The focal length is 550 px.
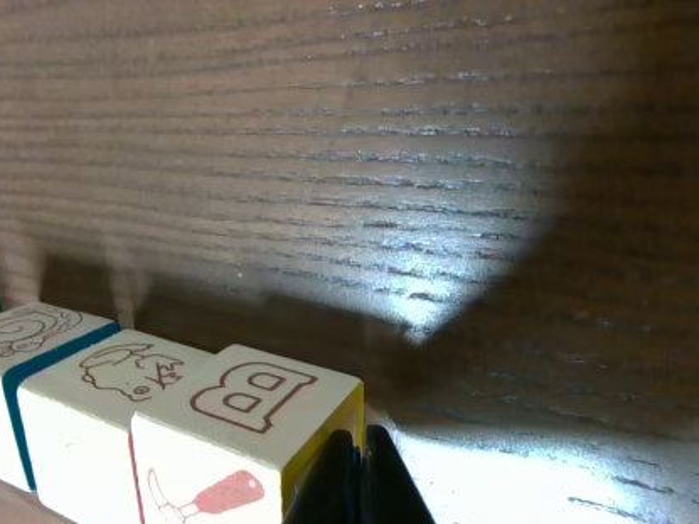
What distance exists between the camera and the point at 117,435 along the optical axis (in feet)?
0.306

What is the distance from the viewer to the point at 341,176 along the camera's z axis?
0.302ft

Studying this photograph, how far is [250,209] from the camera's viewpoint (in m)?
0.103

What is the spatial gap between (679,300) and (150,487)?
88 mm

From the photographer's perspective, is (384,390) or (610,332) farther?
(384,390)

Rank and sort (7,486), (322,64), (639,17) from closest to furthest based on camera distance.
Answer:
(639,17) → (322,64) → (7,486)

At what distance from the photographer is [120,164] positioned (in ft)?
0.375

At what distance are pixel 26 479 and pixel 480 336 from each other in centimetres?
9.8

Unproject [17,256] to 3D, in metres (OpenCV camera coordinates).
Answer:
(-0.086, -0.001, 0.140)

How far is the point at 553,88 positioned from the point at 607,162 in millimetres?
12

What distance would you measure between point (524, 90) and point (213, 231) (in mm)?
63

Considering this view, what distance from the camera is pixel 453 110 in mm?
81

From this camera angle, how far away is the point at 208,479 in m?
0.084

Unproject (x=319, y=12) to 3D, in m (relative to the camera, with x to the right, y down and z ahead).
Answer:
(-0.005, -0.039, 0.086)

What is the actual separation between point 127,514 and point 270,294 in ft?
0.158

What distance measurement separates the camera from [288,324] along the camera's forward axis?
0.349 feet

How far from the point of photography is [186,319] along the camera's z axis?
0.119 metres

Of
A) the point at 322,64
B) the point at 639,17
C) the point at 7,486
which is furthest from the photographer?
the point at 7,486

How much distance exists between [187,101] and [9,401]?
0.227 ft

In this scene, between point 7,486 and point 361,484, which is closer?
point 361,484

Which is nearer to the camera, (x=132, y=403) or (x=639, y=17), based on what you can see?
(x=639, y=17)

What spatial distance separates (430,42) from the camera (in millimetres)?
79

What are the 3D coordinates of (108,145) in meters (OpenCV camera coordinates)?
(-0.050, -0.024, 0.114)
